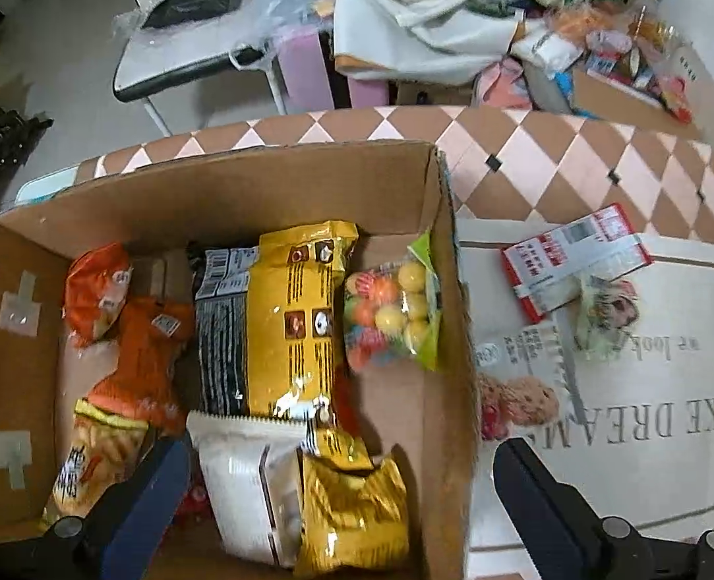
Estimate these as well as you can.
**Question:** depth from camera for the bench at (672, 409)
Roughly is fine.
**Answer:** 0.24 m

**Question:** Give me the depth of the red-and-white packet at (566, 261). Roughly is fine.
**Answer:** 0.27 m

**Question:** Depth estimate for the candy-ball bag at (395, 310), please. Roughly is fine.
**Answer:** 0.22 m

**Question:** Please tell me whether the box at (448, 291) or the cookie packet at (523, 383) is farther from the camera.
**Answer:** the cookie packet

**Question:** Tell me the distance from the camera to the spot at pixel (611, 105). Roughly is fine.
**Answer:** 0.62 m

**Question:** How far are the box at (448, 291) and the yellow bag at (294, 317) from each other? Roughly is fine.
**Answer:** 0.09 m

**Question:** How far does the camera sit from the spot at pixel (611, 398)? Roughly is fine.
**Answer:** 0.25 m

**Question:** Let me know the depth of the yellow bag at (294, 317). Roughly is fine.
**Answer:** 0.23 m

